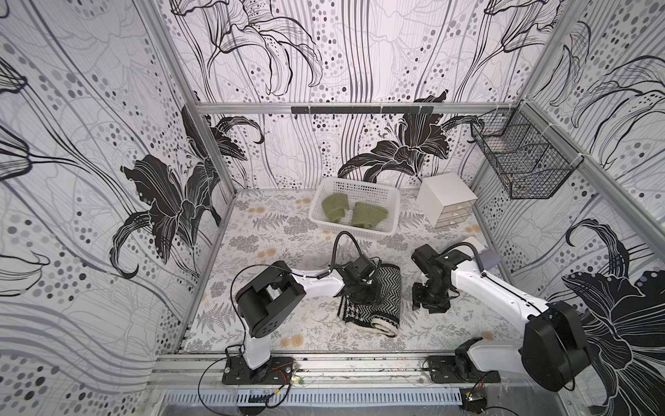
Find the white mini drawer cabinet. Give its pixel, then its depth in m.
(445, 199), 0.999 m
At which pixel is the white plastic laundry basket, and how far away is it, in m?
(374, 208), 1.053 m
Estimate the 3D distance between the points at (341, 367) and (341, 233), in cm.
40.8
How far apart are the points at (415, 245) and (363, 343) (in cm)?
42.9
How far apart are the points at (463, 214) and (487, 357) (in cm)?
62.9
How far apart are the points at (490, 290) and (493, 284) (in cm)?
1.7
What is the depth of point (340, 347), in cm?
79.5
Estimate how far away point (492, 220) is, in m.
1.128
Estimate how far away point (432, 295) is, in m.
0.700
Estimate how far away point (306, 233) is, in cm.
107.4
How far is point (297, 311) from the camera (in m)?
0.869
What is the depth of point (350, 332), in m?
0.825
